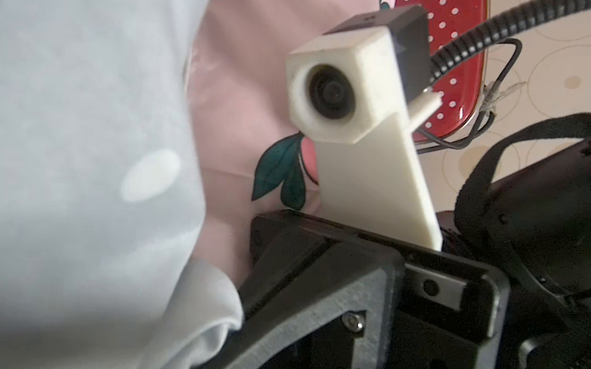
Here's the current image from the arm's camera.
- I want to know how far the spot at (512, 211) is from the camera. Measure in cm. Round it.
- 20cm
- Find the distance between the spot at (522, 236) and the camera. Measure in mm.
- 196mm
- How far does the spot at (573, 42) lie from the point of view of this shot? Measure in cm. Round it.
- 69cm
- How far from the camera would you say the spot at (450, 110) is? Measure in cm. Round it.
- 51cm
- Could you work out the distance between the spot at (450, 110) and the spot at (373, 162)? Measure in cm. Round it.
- 39cm
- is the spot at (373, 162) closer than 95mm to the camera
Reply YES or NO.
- NO
